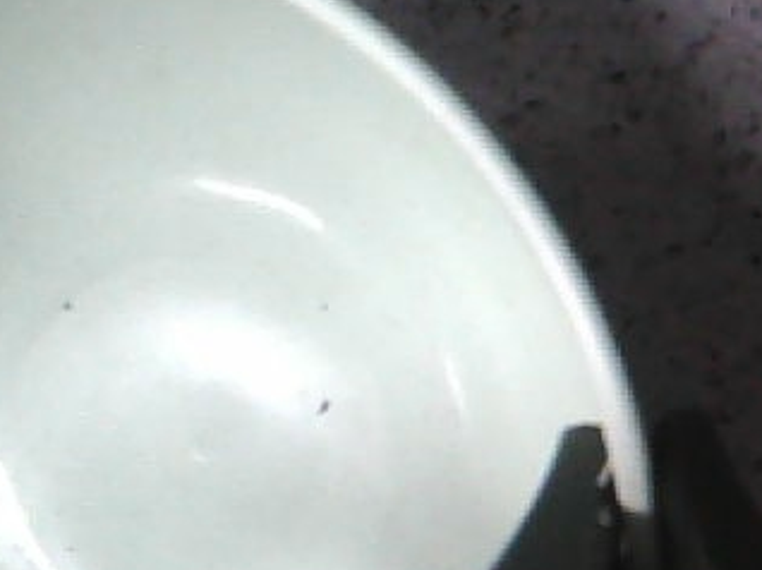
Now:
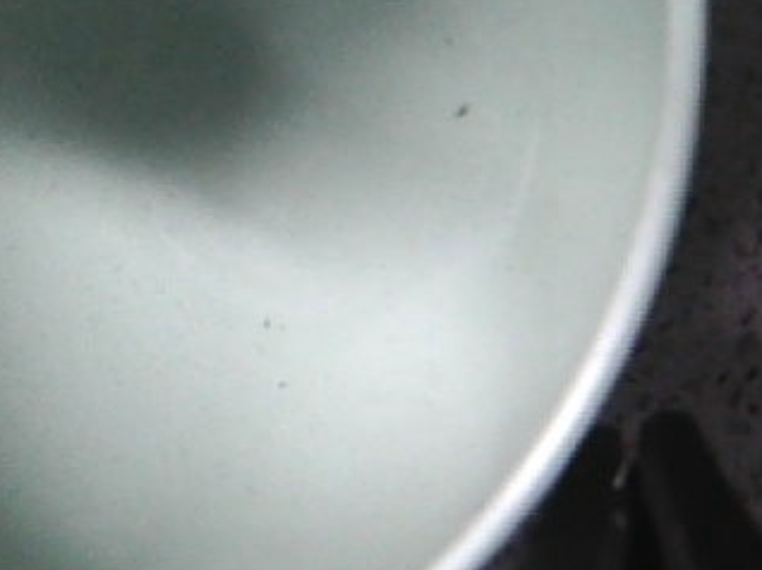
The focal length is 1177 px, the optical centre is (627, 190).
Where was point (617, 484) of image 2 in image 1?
on the gripper
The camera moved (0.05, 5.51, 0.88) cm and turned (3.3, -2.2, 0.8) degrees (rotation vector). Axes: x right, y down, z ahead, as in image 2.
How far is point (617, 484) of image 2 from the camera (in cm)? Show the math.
Match in image 1: it moves with the camera, so can't triangulate
Depth by eye: about 9.9 cm
